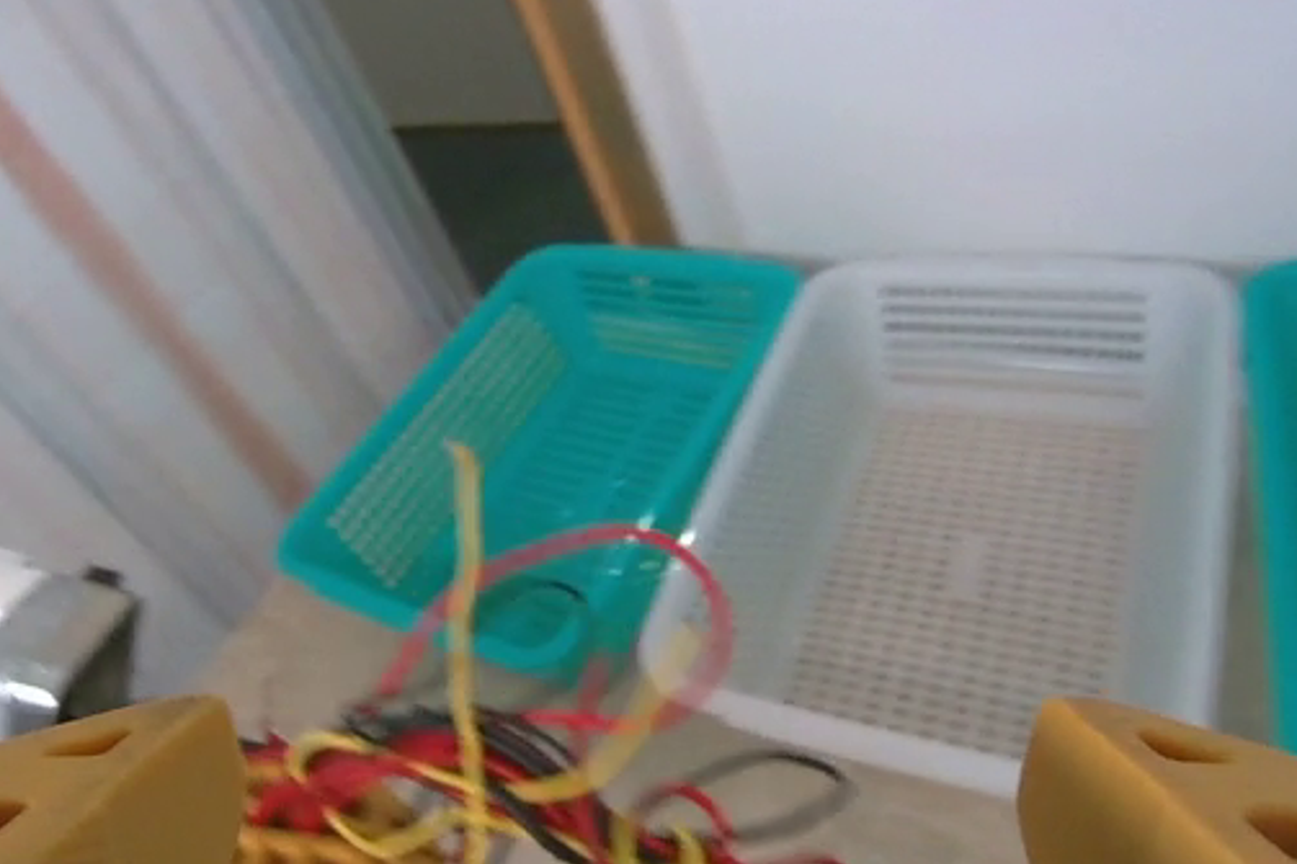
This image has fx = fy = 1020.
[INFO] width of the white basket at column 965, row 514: 269 millimeters
